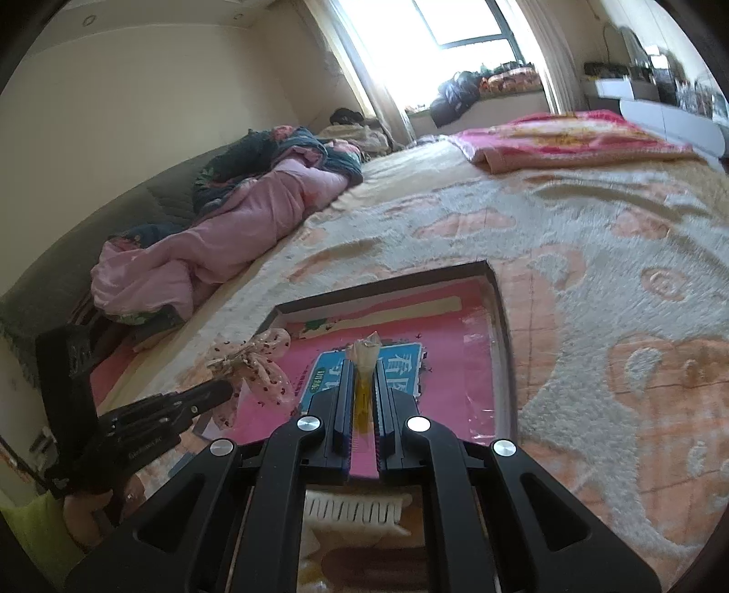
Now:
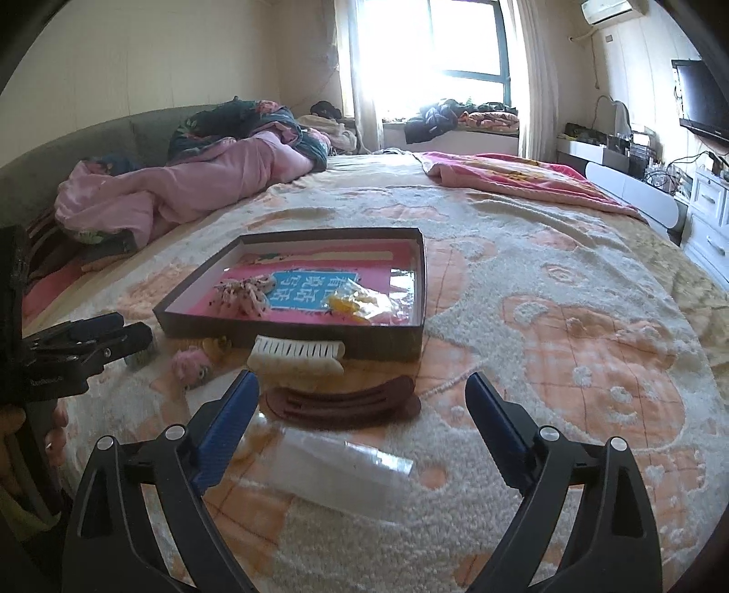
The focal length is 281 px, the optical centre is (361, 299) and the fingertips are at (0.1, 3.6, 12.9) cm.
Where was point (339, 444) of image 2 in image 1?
out of view
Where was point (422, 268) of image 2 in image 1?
[502, 324]
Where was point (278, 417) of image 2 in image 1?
[338, 585]
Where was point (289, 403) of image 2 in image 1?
[348, 568]
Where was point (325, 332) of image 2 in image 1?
[384, 482]
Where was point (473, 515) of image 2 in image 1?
out of view
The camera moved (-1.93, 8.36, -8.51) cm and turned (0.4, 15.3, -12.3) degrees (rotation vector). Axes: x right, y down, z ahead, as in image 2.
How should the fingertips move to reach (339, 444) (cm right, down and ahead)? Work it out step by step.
Match in image 1: out of view, so can't triangulate
Depth ≈ 14.5 cm
Right of the camera ≈ -1.3 cm
Down from the camera ≈ 8.3 cm
Offset = (right, down, depth) − fingertips = (-1.3, 8.3, 14.5) − (0.1, 3.6, 12.9) = (-1.4, 4.7, 1.6) cm
Is that point where the fingertips would close? no
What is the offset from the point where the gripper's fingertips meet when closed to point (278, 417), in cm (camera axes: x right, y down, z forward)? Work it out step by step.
Match in image 1: (338, 585)
Lens distortion: too large to triangulate
Depth ≈ 17.7 cm
Right of the camera ≈ -5.8 cm
Down from the camera ≈ 8.1 cm
Offset = (right, down, depth) − fingertips = (-5.8, 8.1, 17.7) − (0.1, 3.6, 12.9) = (-5.9, 4.5, 4.8) cm
Is that point where the fingertips would close? no
